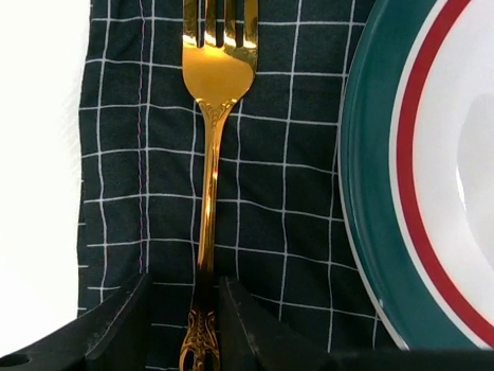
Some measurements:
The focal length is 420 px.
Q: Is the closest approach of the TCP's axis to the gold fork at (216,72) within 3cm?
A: No.
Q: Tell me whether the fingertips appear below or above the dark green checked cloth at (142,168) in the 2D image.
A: Below.
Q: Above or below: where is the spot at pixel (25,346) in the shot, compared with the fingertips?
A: Below.
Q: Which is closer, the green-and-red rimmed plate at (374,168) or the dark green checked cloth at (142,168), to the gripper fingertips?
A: The dark green checked cloth.
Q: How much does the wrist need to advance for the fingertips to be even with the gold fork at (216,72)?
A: 4.6cm.
